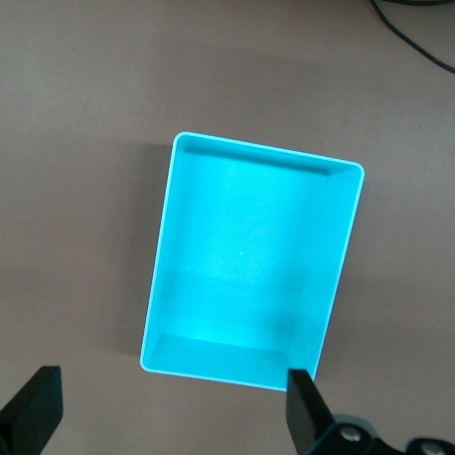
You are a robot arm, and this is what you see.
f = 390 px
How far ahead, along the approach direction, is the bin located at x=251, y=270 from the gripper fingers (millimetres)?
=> 427 millimeters.
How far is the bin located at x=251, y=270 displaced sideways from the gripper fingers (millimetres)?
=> Right by 90 millimeters.
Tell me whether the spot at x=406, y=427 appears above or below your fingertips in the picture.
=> Below.
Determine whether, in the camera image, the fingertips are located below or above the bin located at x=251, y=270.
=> Below.
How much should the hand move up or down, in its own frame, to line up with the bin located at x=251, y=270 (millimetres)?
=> Down by 42 millimeters.
